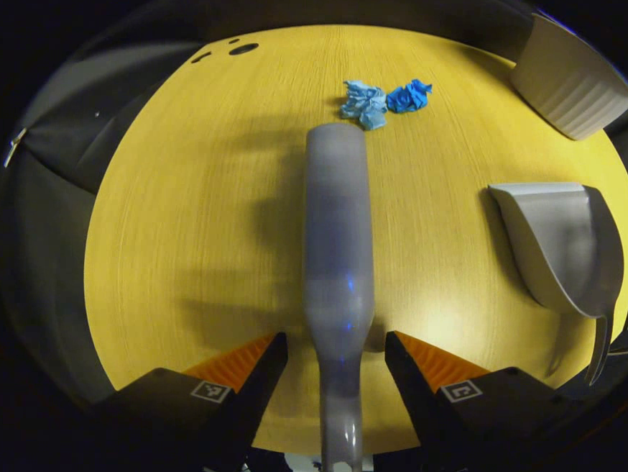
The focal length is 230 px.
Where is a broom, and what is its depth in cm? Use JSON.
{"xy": [338, 257], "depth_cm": 11.5}
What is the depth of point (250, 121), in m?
0.188
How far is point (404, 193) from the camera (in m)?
0.169
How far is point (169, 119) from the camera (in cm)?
19.6
